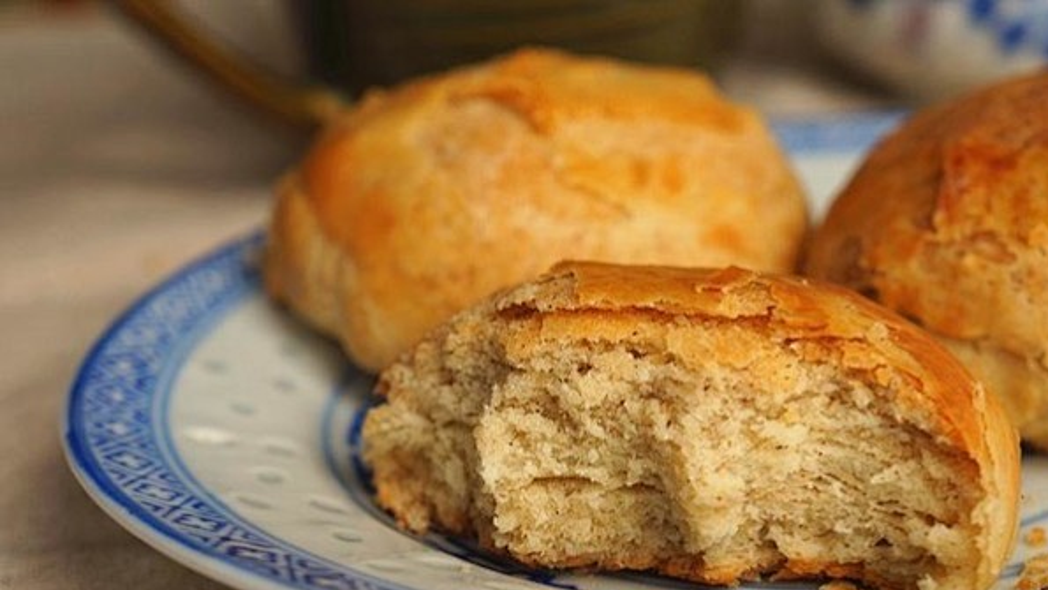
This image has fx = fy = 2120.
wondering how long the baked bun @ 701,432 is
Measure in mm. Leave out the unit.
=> 68
